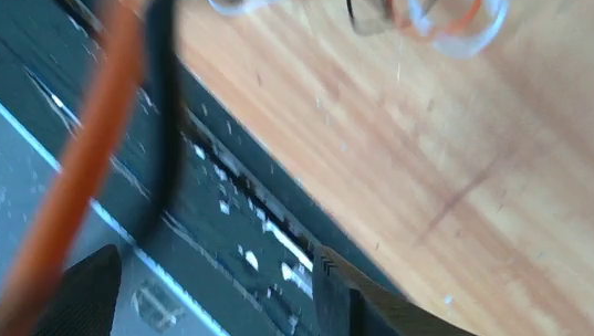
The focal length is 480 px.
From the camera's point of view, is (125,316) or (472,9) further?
(125,316)

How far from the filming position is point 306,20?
0.812ft

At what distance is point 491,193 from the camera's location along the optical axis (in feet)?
0.83

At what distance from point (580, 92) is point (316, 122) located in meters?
0.12

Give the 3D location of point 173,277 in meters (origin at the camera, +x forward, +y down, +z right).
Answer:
(0.377, 0.090, -0.102)

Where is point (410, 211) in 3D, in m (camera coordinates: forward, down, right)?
(0.273, 0.025, 0.062)

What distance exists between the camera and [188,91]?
0.984ft

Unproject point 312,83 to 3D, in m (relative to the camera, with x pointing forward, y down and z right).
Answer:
(0.261, -0.045, 0.007)

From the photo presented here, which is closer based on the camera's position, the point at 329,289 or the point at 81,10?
the point at 329,289

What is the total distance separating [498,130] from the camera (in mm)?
237

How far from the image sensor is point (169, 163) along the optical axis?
12.91 inches

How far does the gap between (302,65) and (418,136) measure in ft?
0.23

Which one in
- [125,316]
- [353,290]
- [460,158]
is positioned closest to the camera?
[353,290]

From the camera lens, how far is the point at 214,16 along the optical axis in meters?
0.27

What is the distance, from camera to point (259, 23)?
10.14 inches

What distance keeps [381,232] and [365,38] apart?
11.2cm

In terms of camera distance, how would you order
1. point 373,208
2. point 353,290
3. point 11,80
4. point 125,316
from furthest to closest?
1. point 125,316
2. point 11,80
3. point 373,208
4. point 353,290

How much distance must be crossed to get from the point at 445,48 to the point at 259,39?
0.09 m

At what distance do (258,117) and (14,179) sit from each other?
267mm

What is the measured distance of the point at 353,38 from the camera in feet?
0.80

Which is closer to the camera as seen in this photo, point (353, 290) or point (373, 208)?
point (353, 290)

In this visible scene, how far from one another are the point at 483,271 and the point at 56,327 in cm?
24.1

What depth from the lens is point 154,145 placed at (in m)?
0.33
